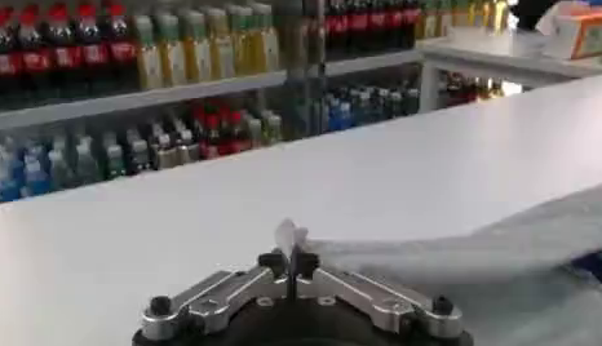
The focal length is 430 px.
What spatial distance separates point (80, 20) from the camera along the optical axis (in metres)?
1.049

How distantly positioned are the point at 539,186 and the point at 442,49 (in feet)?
2.993

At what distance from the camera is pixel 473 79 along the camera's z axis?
1.737 metres

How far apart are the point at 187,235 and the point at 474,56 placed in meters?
1.035

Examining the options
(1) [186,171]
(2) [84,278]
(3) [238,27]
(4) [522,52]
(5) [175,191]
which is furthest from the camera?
(3) [238,27]

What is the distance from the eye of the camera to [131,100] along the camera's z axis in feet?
3.675

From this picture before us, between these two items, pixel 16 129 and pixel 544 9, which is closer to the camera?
pixel 16 129

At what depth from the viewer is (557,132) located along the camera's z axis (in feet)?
1.862

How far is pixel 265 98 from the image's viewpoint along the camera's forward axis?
1.505 metres

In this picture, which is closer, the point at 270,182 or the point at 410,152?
the point at 270,182

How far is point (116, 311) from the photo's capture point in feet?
0.919

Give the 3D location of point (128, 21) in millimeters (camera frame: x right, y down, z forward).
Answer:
(-478, -420, 1125)

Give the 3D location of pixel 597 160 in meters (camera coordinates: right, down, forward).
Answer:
(0.317, -0.014, 0.486)

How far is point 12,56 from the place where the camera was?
980 mm

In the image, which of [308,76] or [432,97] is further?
[432,97]

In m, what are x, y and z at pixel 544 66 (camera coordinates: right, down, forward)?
(0.548, -0.242, 1.003)

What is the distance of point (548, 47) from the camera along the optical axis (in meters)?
1.039

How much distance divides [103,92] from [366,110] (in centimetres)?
87.4

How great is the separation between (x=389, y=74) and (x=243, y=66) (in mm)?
709

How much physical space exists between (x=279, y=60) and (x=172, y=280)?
1101 mm

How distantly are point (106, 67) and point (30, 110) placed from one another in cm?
22.3

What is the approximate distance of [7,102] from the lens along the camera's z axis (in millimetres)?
1015

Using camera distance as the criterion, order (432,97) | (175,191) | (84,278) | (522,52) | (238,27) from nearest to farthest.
(84,278) < (175,191) < (522,52) < (238,27) < (432,97)
